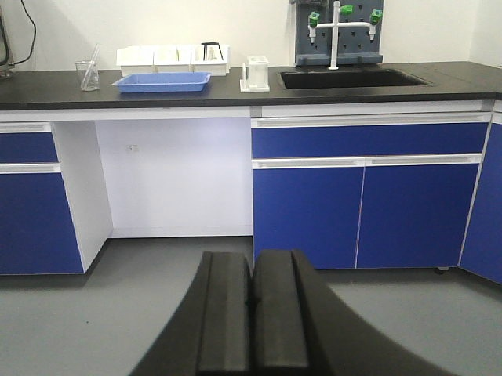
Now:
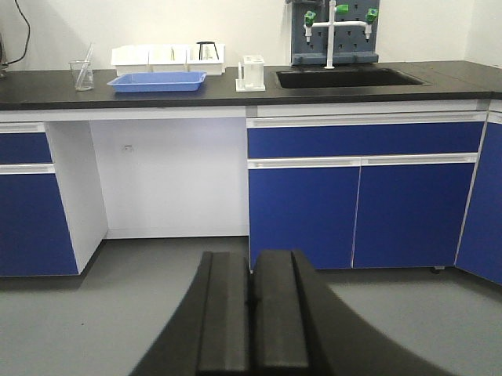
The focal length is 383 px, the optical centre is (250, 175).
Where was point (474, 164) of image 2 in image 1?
[479, 164]
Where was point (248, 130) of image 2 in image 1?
[252, 130]
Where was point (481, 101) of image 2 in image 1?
[485, 102]
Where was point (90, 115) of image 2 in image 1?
[96, 115]
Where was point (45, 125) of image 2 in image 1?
[51, 125]
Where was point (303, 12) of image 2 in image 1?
[308, 12]
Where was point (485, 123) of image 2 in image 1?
[489, 124]
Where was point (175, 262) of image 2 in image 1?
[179, 261]
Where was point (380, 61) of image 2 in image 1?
[384, 62]
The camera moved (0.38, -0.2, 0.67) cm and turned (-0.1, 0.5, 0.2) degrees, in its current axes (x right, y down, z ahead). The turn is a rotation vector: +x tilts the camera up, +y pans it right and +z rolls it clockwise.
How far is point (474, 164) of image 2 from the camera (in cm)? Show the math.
Same point in image 1: (479, 164)
Lens distortion: small
Corrected for the turn = (479, 164) rotated by (0.1, -0.5, -0.2) degrees = (474, 163)
Shift in y = 163 - 164 = -1 px, too small to triangulate
Depth by eye ≈ 132.7 cm
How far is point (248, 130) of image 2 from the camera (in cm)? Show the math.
Same point in image 1: (252, 130)
Lens distortion: small
Corrected for the turn = (252, 130) rotated by (0.1, -0.5, -0.2) degrees = (248, 129)
Shift in y = 129 - 130 = -1 px, too small to triangulate
Depth by eye ≈ 128.3 cm
